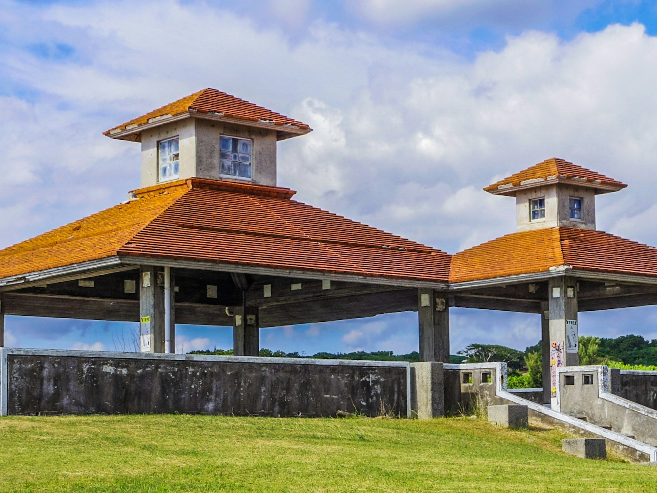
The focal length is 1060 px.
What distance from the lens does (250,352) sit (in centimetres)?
2935

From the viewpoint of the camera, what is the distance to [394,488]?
11.6 m

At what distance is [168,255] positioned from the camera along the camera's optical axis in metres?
20.0

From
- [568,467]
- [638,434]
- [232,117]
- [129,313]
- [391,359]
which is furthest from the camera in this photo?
[391,359]

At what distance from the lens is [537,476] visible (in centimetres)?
1292

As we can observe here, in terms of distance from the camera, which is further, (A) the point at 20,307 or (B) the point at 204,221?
(A) the point at 20,307

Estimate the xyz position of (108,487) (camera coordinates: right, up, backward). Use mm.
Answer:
(-2297, -2509, -11035)

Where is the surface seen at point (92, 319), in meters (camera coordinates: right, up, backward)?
(-6.81, -2.09, -30.63)

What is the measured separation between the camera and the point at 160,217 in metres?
22.3

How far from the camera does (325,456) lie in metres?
14.0

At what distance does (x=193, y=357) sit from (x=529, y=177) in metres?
13.7

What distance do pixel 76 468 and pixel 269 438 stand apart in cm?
435

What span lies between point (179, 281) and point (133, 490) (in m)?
16.6

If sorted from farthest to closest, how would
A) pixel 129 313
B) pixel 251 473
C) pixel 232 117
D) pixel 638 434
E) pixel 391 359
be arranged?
1. pixel 391 359
2. pixel 129 313
3. pixel 232 117
4. pixel 638 434
5. pixel 251 473

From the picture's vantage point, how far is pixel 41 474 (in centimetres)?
1162

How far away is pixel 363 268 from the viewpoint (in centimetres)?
2367

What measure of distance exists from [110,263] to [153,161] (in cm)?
761

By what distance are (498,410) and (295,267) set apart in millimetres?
5206

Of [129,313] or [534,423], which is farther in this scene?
[129,313]

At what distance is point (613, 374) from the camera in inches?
857

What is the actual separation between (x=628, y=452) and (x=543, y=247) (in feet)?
31.7

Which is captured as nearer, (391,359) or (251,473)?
(251,473)

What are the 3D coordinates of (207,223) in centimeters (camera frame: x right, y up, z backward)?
(-261, 50, -2290)
